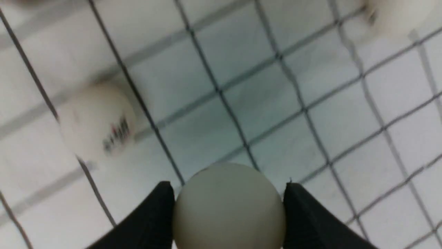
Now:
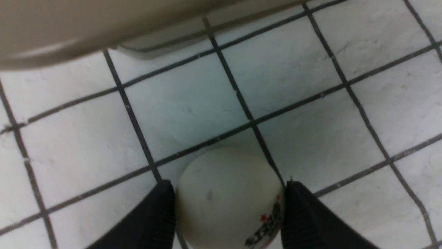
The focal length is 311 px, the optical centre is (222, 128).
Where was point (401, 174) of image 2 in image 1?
[224, 99]
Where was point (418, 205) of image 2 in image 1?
[235, 119]
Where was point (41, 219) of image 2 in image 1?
out of view
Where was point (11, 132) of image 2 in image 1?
out of view
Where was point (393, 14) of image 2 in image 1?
out of view
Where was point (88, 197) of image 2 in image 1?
out of view
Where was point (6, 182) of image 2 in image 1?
out of view
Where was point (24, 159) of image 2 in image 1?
out of view
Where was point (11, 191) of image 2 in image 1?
out of view
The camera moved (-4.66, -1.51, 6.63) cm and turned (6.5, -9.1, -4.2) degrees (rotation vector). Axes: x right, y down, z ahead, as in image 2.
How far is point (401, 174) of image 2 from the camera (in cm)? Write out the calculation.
Same point in image 1: (224, 99)
Lens distortion: small
Without the rotation = (224, 99) rotated by (-6.5, 9.1, 4.2) degrees = (275, 136)
Parallax in x = 275 − 401 = -126 px
Pixels from centre = 275 − 222 = 53 px
Depth = (focal length × move right − pixels from centre × move ahead) / parallax = (311 × (-4.66) − 53 × 6.63) / (-126) = (-1449.26 − 351.39) / (-126) = -1800.65 / (-126) = 14.3 cm
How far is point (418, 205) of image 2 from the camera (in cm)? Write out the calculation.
Same point in image 1: (235, 119)
Lens distortion: small
Without the rotation = (235, 119) rotated by (-6.5, 9.1, 4.2) degrees = (285, 157)
Parallax in x = 285 − 418 = -133 px
Pixels from centre = 285 − 222 = 63 px
Depth = (focal length × move right − pixels from centre × move ahead) / parallax = (311 × (-4.66) − 63 × 6.63) / (-133) = (-1449.26 − 417.69) / (-133) = -1866.95 / (-133) = 14.0 cm
